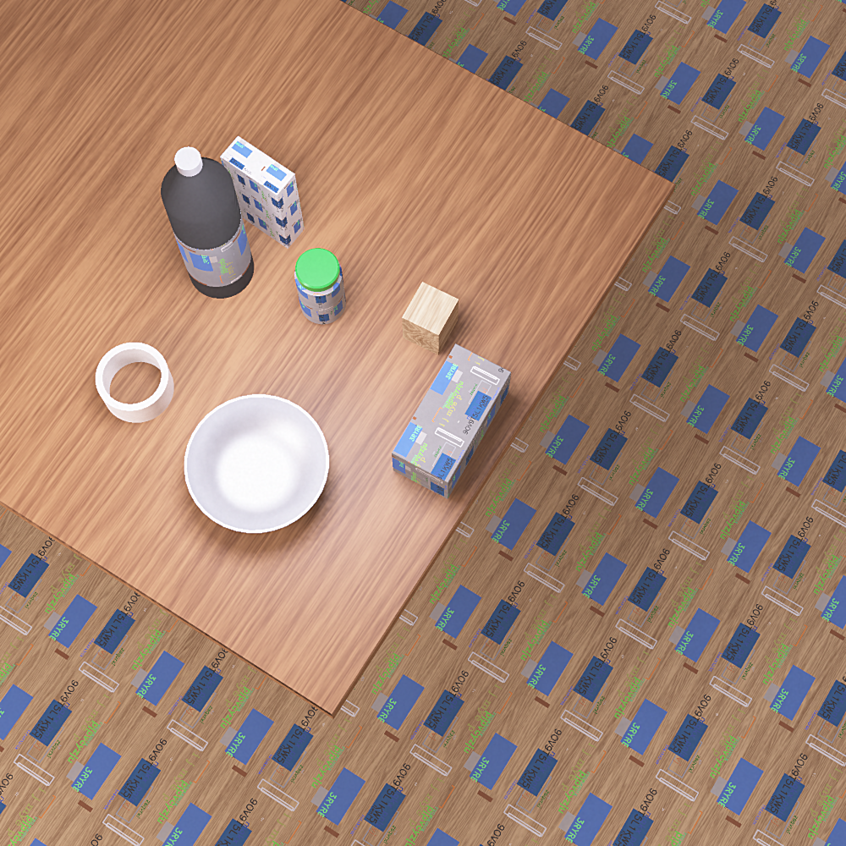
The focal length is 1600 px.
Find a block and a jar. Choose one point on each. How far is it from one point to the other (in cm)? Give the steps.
Block: at (430, 318), depth ≈ 204.2 cm
Jar: at (320, 286), depth ≈ 200.2 cm
Difference across the image ≈ 14.3 cm
Depth difference = 204.2 - 200.2 = 4.0 cm
Total distance = sqrt(difference across the image^2 + depth difference^2) = sqrt(14.3^2 + 4.0^2) = 14.8 cm
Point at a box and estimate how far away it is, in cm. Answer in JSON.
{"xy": [265, 192], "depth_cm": 201.9}
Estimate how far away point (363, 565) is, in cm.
201.3
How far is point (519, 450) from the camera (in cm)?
277.1
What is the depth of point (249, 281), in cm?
213.5
